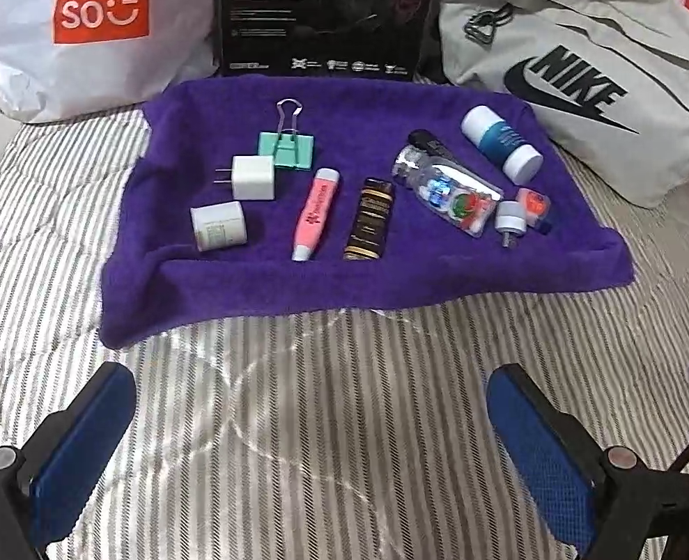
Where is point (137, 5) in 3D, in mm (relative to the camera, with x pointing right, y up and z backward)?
(-158, 211, -253)

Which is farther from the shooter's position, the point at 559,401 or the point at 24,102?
the point at 24,102

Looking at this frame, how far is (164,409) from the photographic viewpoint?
0.211 meters

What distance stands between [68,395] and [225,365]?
97mm

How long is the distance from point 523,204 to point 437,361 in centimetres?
14.6

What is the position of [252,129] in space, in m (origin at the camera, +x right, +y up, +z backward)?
(-0.077, 0.126, -0.338)

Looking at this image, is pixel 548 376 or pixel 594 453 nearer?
pixel 594 453

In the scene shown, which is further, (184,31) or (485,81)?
(485,81)

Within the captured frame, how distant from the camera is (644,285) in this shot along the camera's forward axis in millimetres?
305

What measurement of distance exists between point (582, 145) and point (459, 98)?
13.3cm

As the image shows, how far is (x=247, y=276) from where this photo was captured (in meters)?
0.229

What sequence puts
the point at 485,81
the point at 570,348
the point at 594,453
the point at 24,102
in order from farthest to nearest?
the point at 485,81 → the point at 24,102 → the point at 570,348 → the point at 594,453

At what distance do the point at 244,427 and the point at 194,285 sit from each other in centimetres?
8.3

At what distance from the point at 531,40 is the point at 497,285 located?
25.4cm

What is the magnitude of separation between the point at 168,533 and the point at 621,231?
0.420m

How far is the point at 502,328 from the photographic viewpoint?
26.7 cm

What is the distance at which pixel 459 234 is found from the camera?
0.303m

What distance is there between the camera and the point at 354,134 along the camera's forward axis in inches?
13.89

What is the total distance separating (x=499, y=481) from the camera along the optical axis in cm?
20.9

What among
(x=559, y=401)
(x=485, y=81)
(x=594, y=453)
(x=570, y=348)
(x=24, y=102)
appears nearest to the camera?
(x=594, y=453)

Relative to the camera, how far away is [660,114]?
291 millimetres

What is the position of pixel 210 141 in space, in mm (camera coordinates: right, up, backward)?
(-108, 112, -321)

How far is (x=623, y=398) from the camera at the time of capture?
245mm
